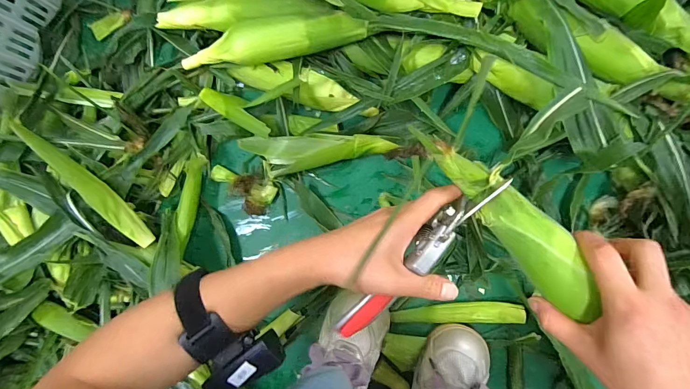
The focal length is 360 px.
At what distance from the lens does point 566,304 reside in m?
0.28

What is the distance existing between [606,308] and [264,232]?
44.9 cm

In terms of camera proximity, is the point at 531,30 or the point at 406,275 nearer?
the point at 406,275

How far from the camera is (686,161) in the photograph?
16.02 inches

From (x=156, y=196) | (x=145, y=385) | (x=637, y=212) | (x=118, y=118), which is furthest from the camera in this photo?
(x=156, y=196)

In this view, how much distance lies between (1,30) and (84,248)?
0.38 metres

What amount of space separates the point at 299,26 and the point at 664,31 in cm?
43.9

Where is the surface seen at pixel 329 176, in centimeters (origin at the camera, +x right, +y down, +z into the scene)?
(-2.4, -2.8, 55.9)

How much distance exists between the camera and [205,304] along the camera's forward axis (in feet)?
0.94

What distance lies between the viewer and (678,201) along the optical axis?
41.6 centimetres

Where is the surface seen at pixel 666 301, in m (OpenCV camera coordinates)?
(0.220, 0.073, 0.244)

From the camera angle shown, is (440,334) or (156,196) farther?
(156,196)

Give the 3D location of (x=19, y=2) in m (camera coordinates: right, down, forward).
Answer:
(-0.525, -0.309, 0.574)

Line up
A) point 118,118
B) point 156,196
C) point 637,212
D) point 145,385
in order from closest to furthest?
point 145,385
point 637,212
point 118,118
point 156,196

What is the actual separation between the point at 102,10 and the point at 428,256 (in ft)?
2.33

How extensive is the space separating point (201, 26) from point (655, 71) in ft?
1.89

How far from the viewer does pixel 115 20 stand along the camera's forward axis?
0.62m

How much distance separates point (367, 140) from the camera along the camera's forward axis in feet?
1.74

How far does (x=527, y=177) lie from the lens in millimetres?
508

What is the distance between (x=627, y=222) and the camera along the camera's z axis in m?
0.47

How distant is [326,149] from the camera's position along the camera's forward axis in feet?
1.75

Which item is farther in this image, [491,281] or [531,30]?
[491,281]

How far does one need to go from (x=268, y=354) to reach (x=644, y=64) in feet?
1.65
